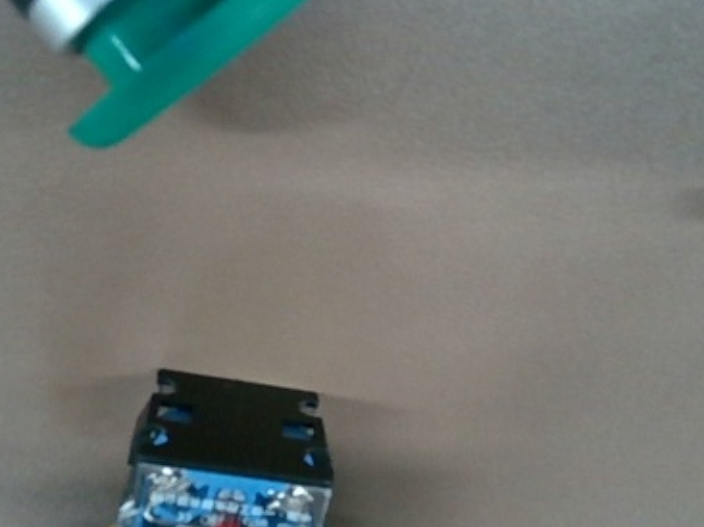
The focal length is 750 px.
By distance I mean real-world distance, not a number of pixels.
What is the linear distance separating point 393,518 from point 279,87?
96mm

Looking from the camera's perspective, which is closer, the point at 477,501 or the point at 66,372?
the point at 66,372

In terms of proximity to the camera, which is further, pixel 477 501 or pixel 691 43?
pixel 477 501

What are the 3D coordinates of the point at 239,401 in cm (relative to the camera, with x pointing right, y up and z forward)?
(-2.1, -2.6, 13.7)

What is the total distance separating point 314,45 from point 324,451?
6.8 cm

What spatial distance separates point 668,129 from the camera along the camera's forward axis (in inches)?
5.14

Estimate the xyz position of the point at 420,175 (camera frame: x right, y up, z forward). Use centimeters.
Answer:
(1.1, 1.4, 12.8)

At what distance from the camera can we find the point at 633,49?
124mm

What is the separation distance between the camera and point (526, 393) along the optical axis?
15.1cm

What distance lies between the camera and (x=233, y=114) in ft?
0.39

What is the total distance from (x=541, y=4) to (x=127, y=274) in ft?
0.26

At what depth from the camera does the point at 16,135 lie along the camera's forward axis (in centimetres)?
11.6

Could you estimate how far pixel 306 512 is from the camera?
12.4 centimetres

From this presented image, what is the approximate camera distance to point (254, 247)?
130 millimetres

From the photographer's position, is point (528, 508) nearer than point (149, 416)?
No

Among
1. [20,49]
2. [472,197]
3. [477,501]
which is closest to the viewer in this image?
[20,49]

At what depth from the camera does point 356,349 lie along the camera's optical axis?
0.466 feet

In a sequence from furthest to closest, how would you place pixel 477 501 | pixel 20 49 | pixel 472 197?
pixel 477 501, pixel 472 197, pixel 20 49

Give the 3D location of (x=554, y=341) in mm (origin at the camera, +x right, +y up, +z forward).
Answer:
(38, -15, 146)

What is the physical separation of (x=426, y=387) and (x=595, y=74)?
0.06 metres

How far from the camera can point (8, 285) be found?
0.417 feet
